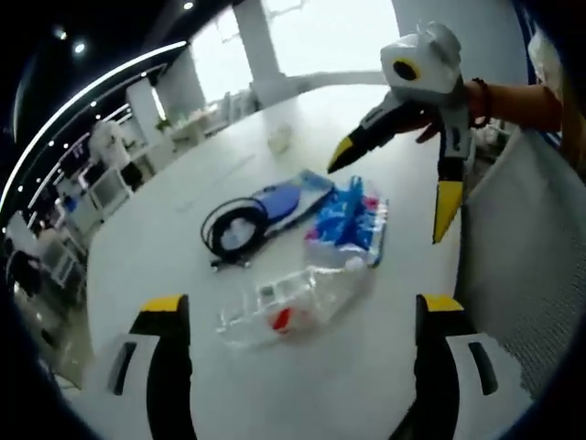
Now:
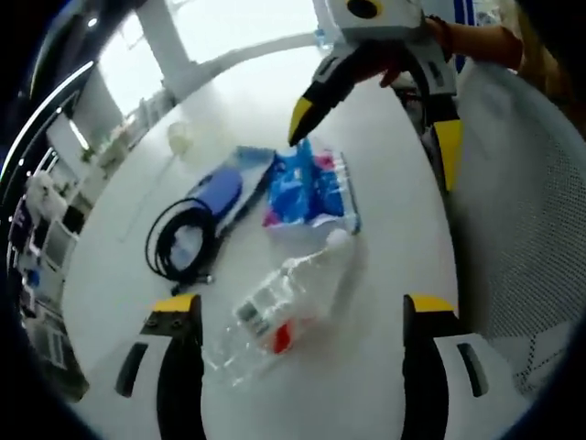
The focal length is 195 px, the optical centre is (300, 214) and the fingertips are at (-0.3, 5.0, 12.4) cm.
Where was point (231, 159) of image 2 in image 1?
[297, 179]
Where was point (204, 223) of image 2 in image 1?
[258, 221]
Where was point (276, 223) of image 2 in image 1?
[314, 239]
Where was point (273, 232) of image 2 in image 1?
[309, 245]
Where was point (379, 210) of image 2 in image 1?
[400, 254]
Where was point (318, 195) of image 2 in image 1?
[354, 228]
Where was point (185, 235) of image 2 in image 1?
[239, 225]
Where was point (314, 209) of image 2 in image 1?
[346, 238]
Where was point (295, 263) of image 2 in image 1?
[315, 270]
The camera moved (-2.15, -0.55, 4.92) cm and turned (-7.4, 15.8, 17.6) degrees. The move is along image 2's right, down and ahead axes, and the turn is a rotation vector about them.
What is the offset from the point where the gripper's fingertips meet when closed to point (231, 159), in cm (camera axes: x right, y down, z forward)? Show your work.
Same point in image 1: (297, 179)
Lens distortion: small
With the camera's turn undone = (297, 179) rotated by (7.4, -15.8, -17.6) degrees = (226, 161)
Disparity in x = 226 - 231 = -5 px, too small to triangulate
Estimated depth ~ 31.3 cm
Right of the camera ~ -12.0 cm
Down from the camera ~ -9.5 cm
From the fingertips = (right, down, depth) - fingertips = (-12.0, -9.5, 31.3) - (-0.3, 5.0, 12.4) = (-11.7, -14.5, 18.9) cm
Would closing now pinch that exact spot? no
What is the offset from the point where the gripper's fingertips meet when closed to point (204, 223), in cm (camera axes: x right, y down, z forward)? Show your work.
Same point in image 1: (258, 221)
Lens distortion: small
With the camera's turn undone = (258, 221) rotated by (7.4, -15.8, -17.6) degrees = (198, 218)
Disparity in x = 198 - 204 = -6 px, too small to triangulate
Estimated depth ~ 23.3 cm
Right of the camera ~ -12.6 cm
Down from the camera ~ 1.1 cm
From the fingertips = (right, down, depth) - fingertips = (-12.6, 1.1, 23.3) - (-0.3, 5.0, 12.4) = (-12.3, -3.9, 10.9) cm
Would closing now pinch that exact spot? no
